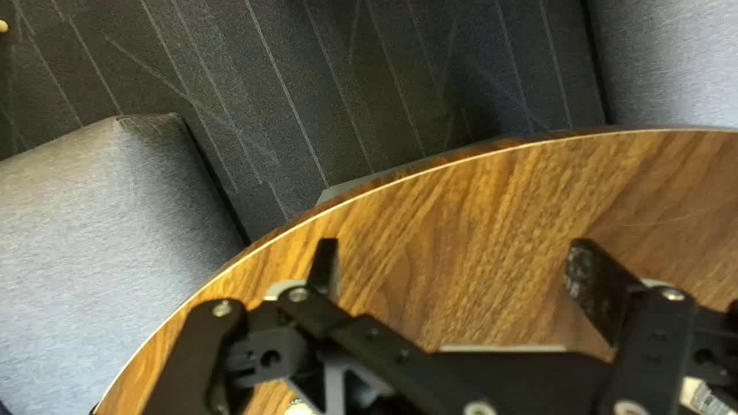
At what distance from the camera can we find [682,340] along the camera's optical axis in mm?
90

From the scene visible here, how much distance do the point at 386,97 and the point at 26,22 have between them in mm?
1017

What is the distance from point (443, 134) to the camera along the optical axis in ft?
4.020

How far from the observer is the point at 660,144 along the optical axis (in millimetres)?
199

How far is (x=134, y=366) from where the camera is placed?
0.248 metres

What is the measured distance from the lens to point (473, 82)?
1180 millimetres

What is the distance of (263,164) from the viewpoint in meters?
1.267

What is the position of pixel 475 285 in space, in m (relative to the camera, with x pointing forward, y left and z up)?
(0.225, -0.055, -0.040)

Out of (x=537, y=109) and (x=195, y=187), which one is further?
(x=537, y=109)

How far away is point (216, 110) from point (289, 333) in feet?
4.065

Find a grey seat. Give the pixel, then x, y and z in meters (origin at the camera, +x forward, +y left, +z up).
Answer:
[104,241], at (0.915, 0.579, -0.069)

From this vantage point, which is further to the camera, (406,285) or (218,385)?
(406,285)

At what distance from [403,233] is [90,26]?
1.348 meters

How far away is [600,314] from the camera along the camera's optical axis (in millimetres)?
137

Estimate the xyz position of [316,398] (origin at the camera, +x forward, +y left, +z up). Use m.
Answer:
(0.106, 0.014, -0.047)

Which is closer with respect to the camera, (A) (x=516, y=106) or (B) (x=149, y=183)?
(B) (x=149, y=183)

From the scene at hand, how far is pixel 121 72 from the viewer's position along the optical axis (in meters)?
1.206

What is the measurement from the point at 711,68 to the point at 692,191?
31.03 inches
